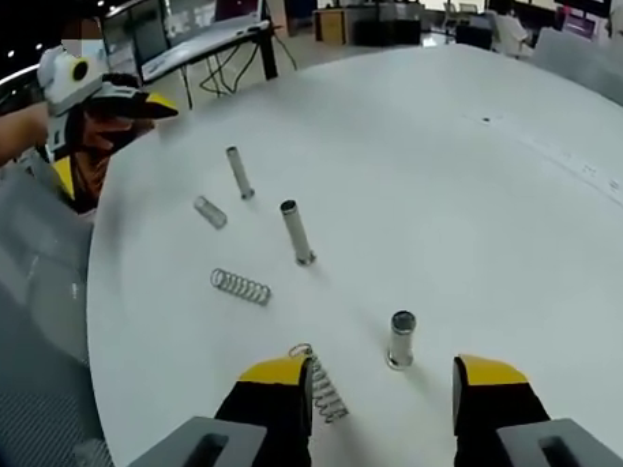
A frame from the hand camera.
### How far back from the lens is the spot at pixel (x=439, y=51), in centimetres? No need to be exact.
72

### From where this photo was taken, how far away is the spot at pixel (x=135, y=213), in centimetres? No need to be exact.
34

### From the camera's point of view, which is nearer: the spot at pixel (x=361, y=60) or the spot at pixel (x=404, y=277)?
spot at pixel (x=404, y=277)

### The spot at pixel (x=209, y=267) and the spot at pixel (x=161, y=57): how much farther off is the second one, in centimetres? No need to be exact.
30

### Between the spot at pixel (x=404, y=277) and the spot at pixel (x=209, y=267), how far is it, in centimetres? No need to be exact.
17

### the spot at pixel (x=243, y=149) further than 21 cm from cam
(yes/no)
yes

